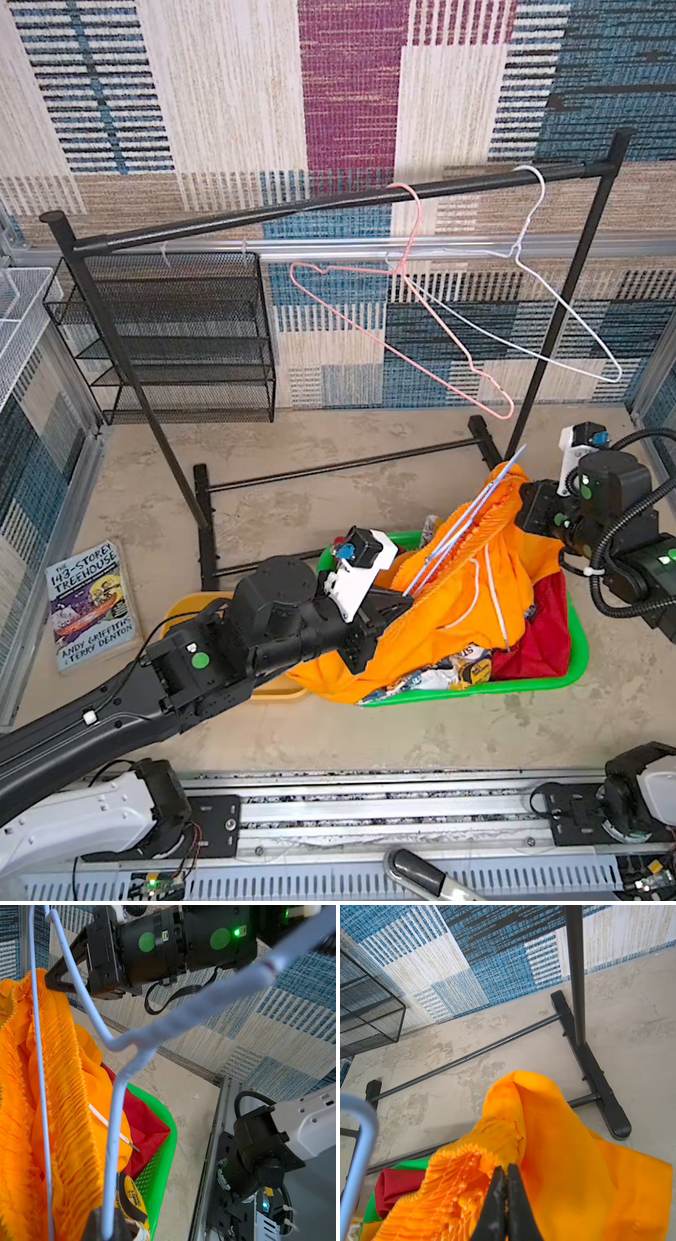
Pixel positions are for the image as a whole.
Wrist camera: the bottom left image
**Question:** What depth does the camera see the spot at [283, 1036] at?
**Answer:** It's about 63.1 cm away.

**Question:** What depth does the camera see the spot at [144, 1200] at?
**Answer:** It's about 27.8 cm away.

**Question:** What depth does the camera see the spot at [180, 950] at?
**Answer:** It's about 21.7 cm away.

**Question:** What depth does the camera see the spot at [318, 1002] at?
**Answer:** It's about 58.5 cm away.

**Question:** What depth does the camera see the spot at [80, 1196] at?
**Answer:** It's about 10.3 cm away.

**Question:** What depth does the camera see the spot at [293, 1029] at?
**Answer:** It's about 62.0 cm away.

